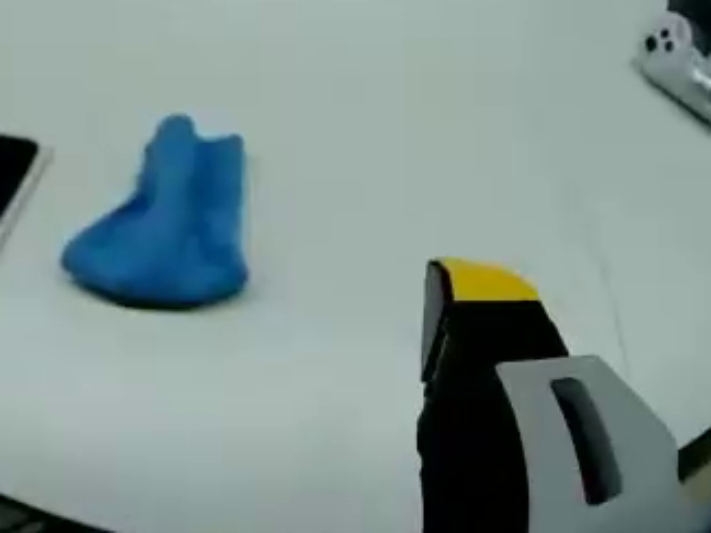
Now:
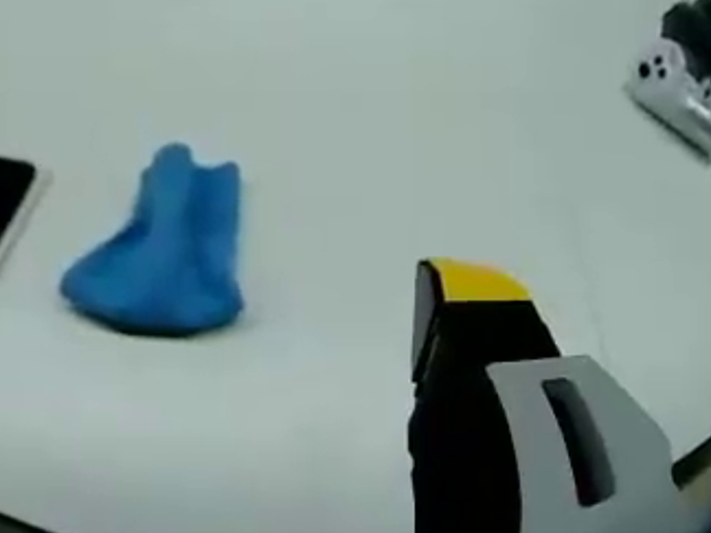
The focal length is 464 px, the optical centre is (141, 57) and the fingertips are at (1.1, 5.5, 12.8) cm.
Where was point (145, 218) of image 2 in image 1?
[148, 191]
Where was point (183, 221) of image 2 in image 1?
[186, 193]
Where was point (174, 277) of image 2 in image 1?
[177, 249]
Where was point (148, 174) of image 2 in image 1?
[151, 147]
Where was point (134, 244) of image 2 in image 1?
[137, 216]
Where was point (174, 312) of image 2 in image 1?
[177, 284]
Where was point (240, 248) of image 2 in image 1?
[244, 221]
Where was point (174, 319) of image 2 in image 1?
[177, 290]
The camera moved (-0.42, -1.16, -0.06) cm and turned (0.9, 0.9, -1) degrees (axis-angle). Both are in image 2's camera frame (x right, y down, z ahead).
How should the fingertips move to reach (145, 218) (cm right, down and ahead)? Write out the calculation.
In image 1: (148, 191)
Lens distortion: too large to triangulate
Depth: about 23.6 cm
Right of the camera: about 0.2 cm
Down from the camera: about 8.5 cm
Offset = (right, down, depth) - fingertips = (0.2, 8.5, 23.6) - (1.1, 5.5, 12.8) = (-0.9, 3.0, 10.8) cm
Between the fingers? no
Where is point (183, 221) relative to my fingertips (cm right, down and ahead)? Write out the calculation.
In image 1: (186, 193)
Lens distortion: too large to triangulate
Depth: about 22.8 cm
Right of the camera: about 2.2 cm
Down from the camera: about 8.4 cm
Offset = (right, down, depth) - fingertips = (2.2, 8.4, 22.8) - (1.1, 5.5, 12.8) = (1.1, 2.9, 10.0) cm
Between the fingers? no
